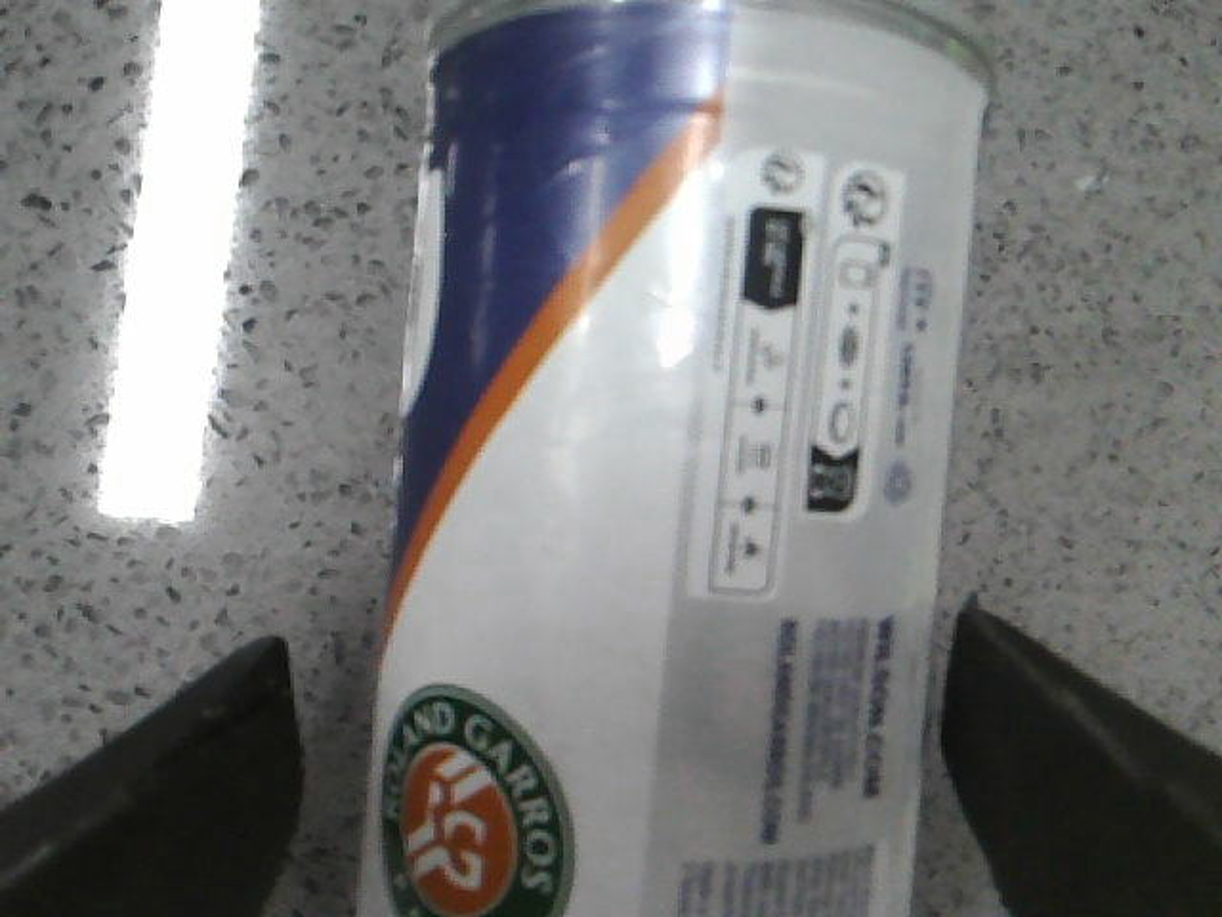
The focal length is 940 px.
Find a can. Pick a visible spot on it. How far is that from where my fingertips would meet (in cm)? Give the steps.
Where the fingertips would meet: pixel (629, 694), depth: about 11.7 cm
Can: pixel (694, 224), depth: about 9.4 cm
Forward = object depth - fingertip depth = 9.4 - 11.7 = -2.3 cm
Right of the fingertips: about 0.6 cm
Down from the fingertips: about -5.3 cm
Total distance = sqrt(forward^2 + right^2 + down^2) = sqrt((-2.3)^2 + 0.6^2 + (-5.3)^2) = 5.8 cm
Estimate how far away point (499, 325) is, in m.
0.099
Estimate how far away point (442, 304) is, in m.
0.105
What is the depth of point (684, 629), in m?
0.094
